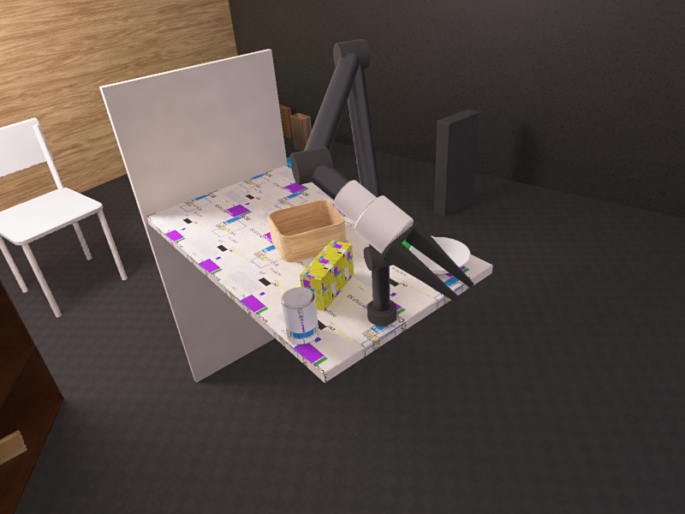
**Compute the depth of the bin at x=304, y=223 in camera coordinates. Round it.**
5 feet

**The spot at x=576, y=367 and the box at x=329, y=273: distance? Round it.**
5 feet

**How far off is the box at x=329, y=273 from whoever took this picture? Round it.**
4 feet

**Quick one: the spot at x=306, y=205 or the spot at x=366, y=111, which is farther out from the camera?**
the spot at x=306, y=205

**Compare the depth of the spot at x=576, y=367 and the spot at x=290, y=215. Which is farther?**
the spot at x=576, y=367

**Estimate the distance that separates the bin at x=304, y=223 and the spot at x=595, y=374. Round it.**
4 feet

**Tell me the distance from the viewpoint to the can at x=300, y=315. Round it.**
4 feet

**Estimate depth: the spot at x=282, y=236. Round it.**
5 feet

